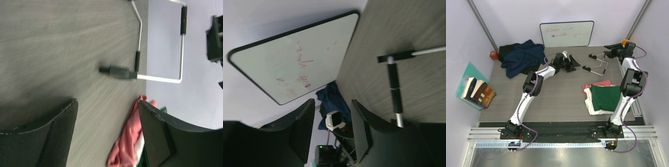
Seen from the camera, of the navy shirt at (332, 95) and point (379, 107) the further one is the navy shirt at (332, 95).
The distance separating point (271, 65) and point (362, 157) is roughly 30 centimetres.
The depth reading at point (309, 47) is 34 centimetres.
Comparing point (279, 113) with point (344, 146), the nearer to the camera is point (344, 146).
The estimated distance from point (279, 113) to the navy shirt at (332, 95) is 46 centimetres.
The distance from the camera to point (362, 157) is 9 centimetres.
